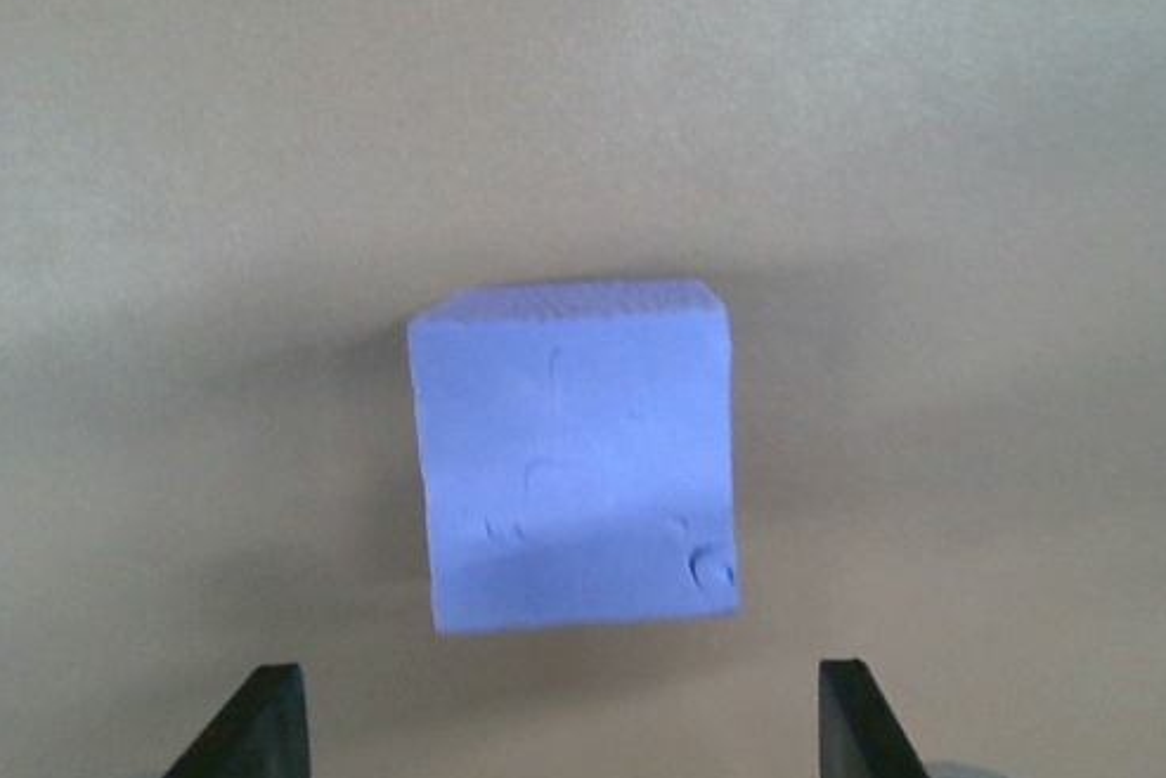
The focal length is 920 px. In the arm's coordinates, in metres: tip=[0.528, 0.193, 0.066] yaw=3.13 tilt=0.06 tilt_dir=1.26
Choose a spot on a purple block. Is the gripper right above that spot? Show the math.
Purple block: at (568, 400)
Where the gripper would land: (584, 533)
Offset right in the image ≈ 0.000 m
Offset up in the image ≈ 0.049 m
Image right, in the arm's axes = (cos(yaw), sin(yaw)) = (cos(3.13), sin(3.13)) = (-1.000, 0.012)
Image up, in the arm's axes = (-sin(yaw), cos(yaw)) = (-0.012, -1.000)
Move = offset right × image right + offset up × image up = 0.000 × (-1.000, 0.012) + 0.049 × (-0.012, -1.000) = (-0.001, -0.049) m
Target = tip + move = (0.528, 0.193) + (-0.001, -0.049) = (0.527, 0.144) m
Distance to move = √((-0.001)² + (-0.049)²) = 0.049 m
Lined up (within 0.02 m)? 0.049 ≥ 0.02, so no
